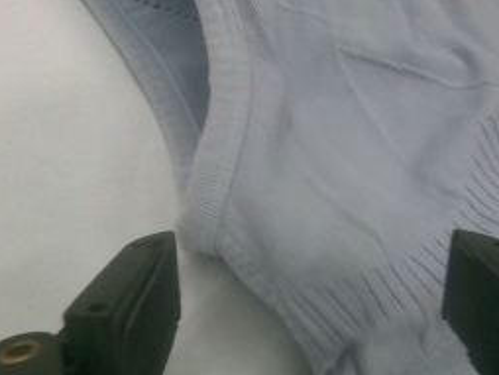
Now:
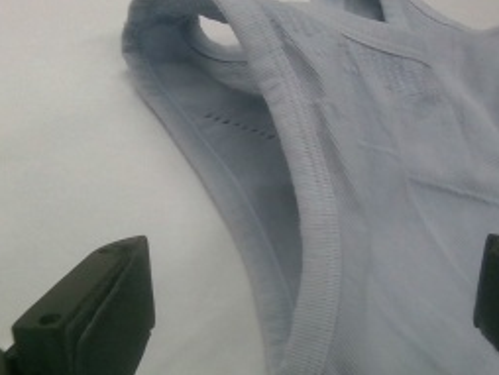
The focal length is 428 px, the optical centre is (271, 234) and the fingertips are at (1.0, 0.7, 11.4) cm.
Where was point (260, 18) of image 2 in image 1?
out of view
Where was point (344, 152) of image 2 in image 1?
[263, 12]
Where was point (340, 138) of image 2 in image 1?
[260, 0]
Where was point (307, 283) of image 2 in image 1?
[211, 126]
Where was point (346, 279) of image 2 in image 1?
[253, 123]
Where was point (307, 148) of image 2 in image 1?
[223, 10]
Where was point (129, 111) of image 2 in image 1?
[57, 2]
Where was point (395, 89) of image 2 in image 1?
out of view
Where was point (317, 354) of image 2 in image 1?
[216, 194]
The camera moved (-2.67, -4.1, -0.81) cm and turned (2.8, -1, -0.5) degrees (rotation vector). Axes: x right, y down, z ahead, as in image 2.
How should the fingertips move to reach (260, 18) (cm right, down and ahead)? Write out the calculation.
In image 1: out of view, so can't triangulate
Depth by eye: about 15.4 cm
Right of the camera = (x - centre x) * depth / focal length = (260 - 271) * 15.4 / 428 = -0.4 cm
Down from the camera = (y - centre y) * depth / focal length = (18 - 234) * 15.4 / 428 = -7.8 cm
From the fingertips = (right, down, depth) - fingertips = (-0.4, -7.8, 15.4) - (1.0, 0.7, 11.4) = (-1.4, -8.5, 4.0) cm
Is that point where the fingertips would close? no
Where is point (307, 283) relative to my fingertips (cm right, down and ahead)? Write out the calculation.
In image 1: (211, 126)
Lens distortion: small
Without the rotation = (211, 126) rotated by (-2.8, 1, 0.5) degrees = (220, 148)
Shift in y = 148 - 283 = -135 px
Pixels from centre = 148 - 234 = -86 px
Depth = (focal length * move down - pixels from centre * move ahead) / shift = (428 * (-4.1) - (-86) * (-0.81)) / (-135) = (-1754.8 - 69.66) / (-135) = -1824.46 / (-135) = 13.5 cm
Right of the camera = (x - centre x) * depth / focal length = (307 - 271) * 13.5 / 428 = 1.1 cm
Down from the camera = (y - centre y) * depth / focal length = (283 - 234) * 13.5 / 428 = 1.5 cm
From the fingertips = (right, down, depth) - fingertips = (1.1, 1.5, 13.5) - (1.0, 0.7, 11.4) = (0.1, 0.8, 2.1) cm
Is that point where the fingertips would close? no
